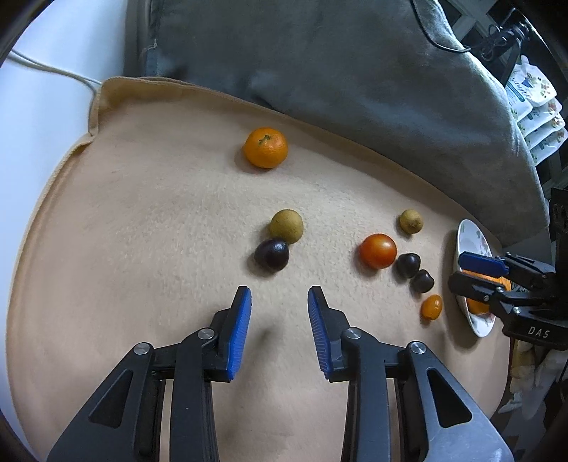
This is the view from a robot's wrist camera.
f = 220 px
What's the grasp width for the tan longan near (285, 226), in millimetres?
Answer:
Probably around 23 mm.
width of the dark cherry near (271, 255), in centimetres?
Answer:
Maybe 2.3 cm.
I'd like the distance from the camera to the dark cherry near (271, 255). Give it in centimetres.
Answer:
It's roughly 13.8 cm from the lens.
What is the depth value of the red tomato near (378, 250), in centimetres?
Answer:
Close to 16.3 cm.
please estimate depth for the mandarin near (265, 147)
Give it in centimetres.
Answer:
It's 15.9 cm away.
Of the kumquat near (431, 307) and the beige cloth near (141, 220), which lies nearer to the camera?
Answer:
The beige cloth, I think.
